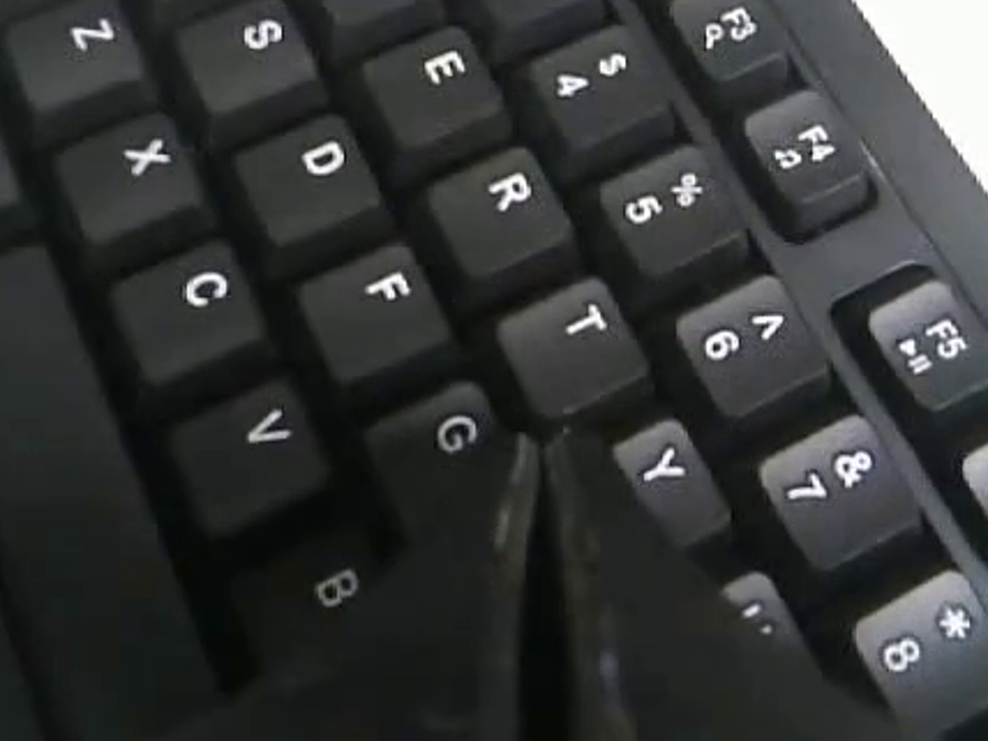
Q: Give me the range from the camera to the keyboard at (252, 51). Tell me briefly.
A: Close to 14.4 cm.
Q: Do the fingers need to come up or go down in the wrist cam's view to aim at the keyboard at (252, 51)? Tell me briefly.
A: Up from the camera's view.
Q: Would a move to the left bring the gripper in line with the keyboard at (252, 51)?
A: yes
